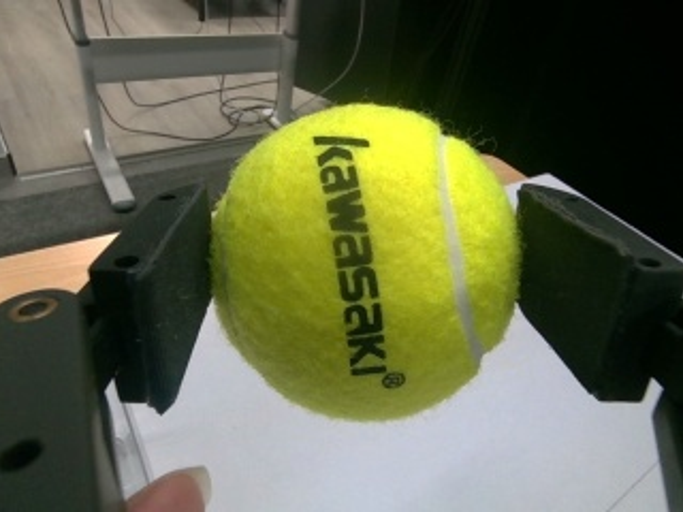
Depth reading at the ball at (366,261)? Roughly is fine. 0.07 m.
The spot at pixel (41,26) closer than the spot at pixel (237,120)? No.
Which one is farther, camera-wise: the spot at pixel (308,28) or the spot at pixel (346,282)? The spot at pixel (308,28).
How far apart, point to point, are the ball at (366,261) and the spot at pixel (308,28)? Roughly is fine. 2.11 m.
